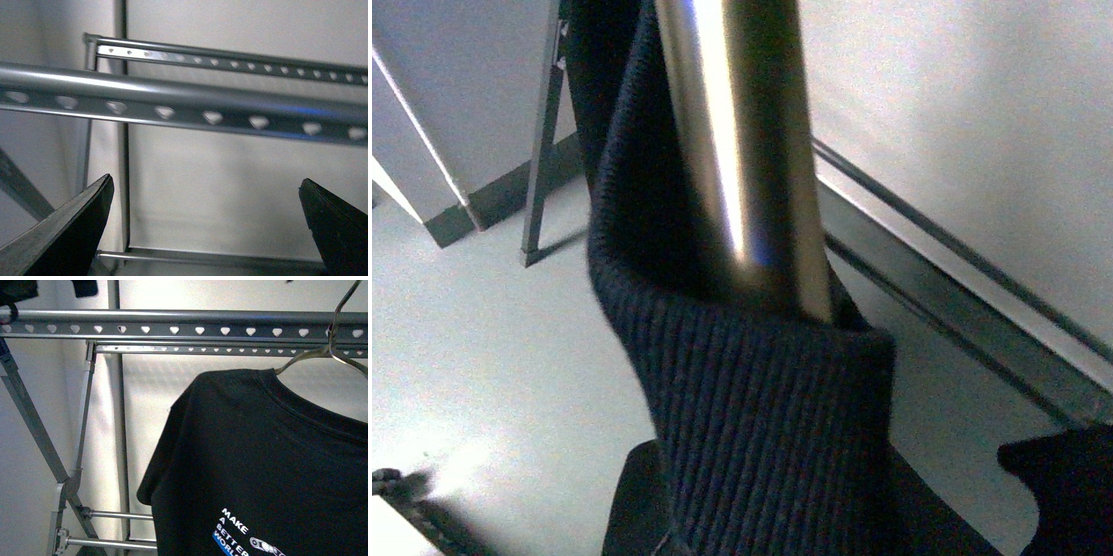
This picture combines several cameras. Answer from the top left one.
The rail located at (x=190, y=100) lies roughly 16 centimetres from the fingertips.
